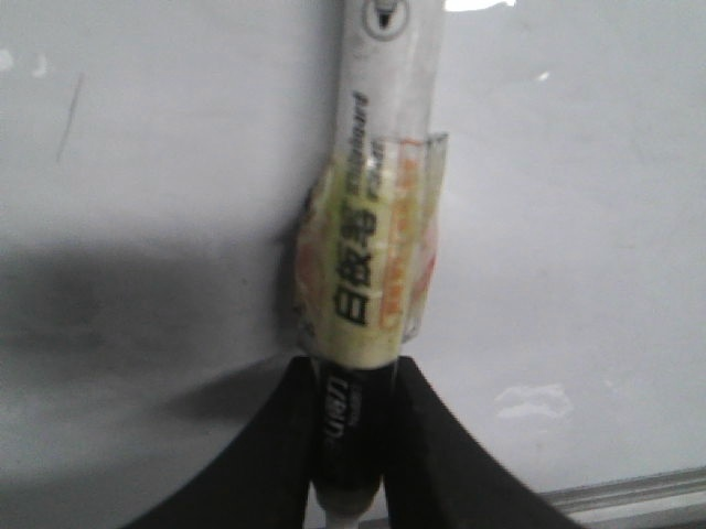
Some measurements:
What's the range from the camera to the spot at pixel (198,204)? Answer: 10.8 cm.
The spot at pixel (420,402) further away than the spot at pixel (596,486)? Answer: No.
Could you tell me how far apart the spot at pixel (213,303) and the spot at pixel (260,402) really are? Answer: 3.1 cm.
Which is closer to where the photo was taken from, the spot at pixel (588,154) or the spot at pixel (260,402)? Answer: The spot at pixel (588,154).
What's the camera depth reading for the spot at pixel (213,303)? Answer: 11.8 cm.
